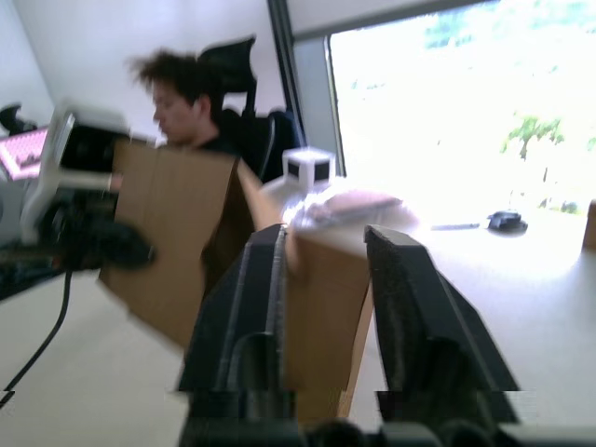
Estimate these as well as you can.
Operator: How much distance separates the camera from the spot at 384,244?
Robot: The spot at 384,244 lies at roughly 88 mm from the camera.
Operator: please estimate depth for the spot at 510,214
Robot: From where the picture was taken, the spot at 510,214 is about 544 mm away.
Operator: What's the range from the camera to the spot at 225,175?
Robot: The range from the camera to the spot at 225,175 is 167 mm.
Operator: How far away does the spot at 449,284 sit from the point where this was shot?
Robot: The picture puts the spot at 449,284 at a depth of 72 mm.
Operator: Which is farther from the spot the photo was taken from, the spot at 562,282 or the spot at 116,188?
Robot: Seen from the camera, of the spot at 562,282 and the spot at 116,188 the further one is the spot at 562,282.
